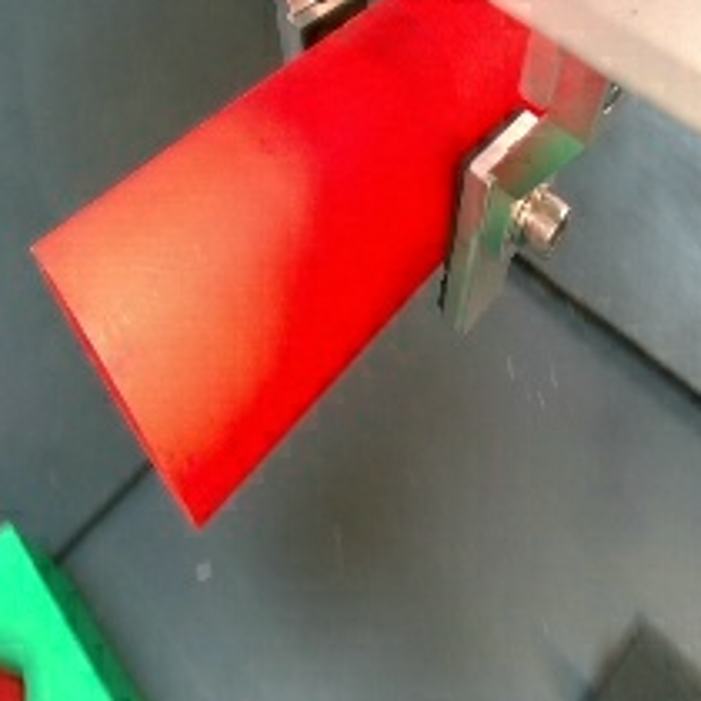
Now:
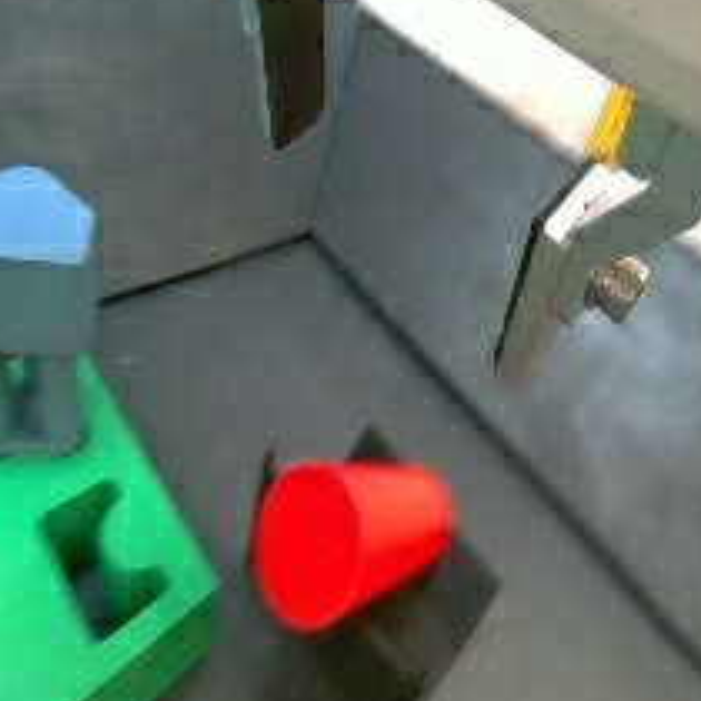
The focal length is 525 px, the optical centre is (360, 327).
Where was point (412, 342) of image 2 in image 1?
[626, 338]
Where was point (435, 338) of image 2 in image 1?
[671, 329]
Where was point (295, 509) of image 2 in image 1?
out of view
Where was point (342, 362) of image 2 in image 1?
[526, 422]
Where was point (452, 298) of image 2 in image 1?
[695, 253]
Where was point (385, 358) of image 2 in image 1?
[589, 383]
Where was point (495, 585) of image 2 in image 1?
out of view
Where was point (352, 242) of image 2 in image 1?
hidden
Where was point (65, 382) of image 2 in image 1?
out of view
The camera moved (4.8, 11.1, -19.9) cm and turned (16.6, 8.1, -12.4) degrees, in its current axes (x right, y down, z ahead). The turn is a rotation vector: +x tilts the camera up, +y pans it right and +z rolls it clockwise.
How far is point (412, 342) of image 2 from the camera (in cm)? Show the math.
Match in image 1: (626, 338)
Lens distortion: small
With the camera's turn undone = (626, 338) rotated by (-16.6, -8.1, 12.4) degrees = (527, 540)
Shift in y = 540 − 342 = 198 px
Pixels from centre = 540 − 327 = 213 px
Depth = (focal length × move down − pixels from centre × move ahead) ÷ shift = (525 × 11.1 − 213 × (-19.9)) ÷ 198 = (5827.5 − (-4238.7)) ÷ 198 = 10066.2 ÷ 198 = 50.8 cm
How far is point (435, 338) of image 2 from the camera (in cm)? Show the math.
Match in image 1: (671, 329)
Lens distortion: small
With the camera's turn undone = (671, 329) rotated by (-16.6, -8.1, 12.4) degrees = (569, 539)
Shift in y = 539 − 338 = 201 px
Pixels from centre = 539 − 327 = 212 px
Depth = (focal length × move down − pixels from centre × move ahead) ÷ shift = (525 × 11.1 − 212 × (-19.9)) ÷ 201 = (5827.5 − (-4218.8)) ÷ 201 = 10046.3 ÷ 201 = 50.0 cm
